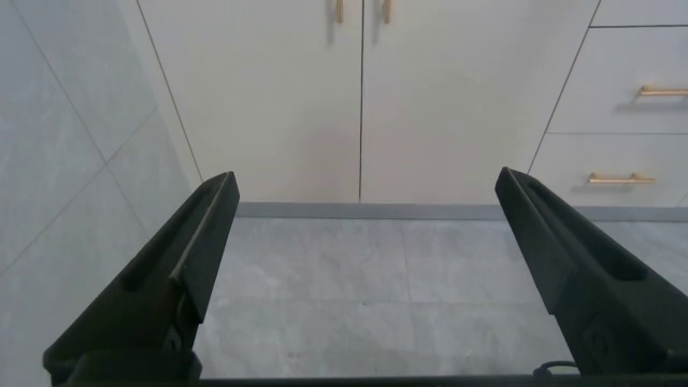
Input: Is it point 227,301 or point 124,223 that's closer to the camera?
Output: Point 124,223.
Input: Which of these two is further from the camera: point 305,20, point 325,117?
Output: Point 325,117.
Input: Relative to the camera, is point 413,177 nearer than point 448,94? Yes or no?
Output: No.
